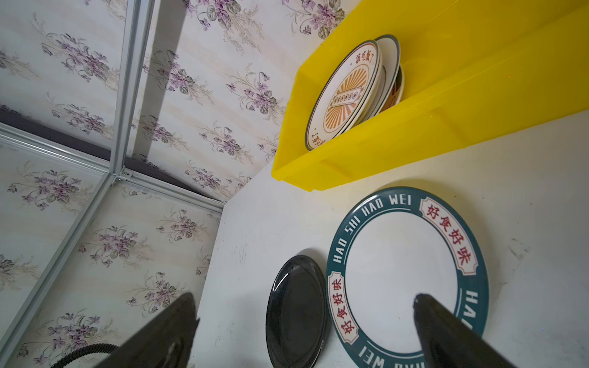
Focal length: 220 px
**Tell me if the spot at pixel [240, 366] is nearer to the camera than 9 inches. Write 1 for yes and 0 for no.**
0

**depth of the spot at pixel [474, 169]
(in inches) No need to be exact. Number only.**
8

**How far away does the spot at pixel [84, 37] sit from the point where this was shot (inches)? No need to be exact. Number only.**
20

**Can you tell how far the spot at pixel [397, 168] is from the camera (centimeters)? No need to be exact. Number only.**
29

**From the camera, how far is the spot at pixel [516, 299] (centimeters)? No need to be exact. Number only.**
16

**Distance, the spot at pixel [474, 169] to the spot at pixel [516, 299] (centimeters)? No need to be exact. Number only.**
11

